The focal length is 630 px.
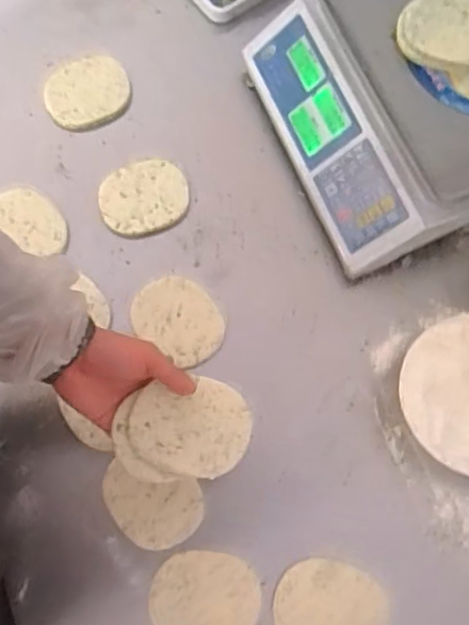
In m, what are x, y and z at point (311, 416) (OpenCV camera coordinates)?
(0.087, 0.121, 0.727)

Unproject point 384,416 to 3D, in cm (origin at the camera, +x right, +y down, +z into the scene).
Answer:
(16.8, 12.0, 72.5)

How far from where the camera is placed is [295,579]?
0.658m

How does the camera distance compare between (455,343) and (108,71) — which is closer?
(455,343)

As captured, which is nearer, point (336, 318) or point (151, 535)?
point (151, 535)

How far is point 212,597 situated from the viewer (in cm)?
64.2

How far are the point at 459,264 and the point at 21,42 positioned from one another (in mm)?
651

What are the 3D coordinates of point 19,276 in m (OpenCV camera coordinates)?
(-0.170, -0.027, 0.493)

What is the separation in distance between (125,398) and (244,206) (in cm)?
31.9

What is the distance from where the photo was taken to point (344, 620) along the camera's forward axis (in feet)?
2.114

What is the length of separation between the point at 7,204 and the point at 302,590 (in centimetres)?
57.1

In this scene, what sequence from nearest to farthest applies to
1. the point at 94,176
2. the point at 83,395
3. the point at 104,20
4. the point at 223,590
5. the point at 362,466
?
the point at 83,395 < the point at 223,590 < the point at 362,466 < the point at 94,176 < the point at 104,20

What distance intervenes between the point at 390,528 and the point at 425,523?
0.038 m

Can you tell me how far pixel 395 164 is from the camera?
73.9 centimetres

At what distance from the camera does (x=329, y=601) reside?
2.139 feet

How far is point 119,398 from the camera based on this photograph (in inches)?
23.36

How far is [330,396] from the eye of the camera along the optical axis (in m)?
0.733

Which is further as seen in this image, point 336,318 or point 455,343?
point 336,318

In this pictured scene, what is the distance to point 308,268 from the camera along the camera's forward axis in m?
0.779

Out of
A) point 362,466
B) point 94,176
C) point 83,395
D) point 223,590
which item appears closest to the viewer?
point 83,395

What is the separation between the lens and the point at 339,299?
0.771m

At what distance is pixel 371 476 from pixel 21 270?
17.24 inches

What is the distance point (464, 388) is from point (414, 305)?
0.429 feet
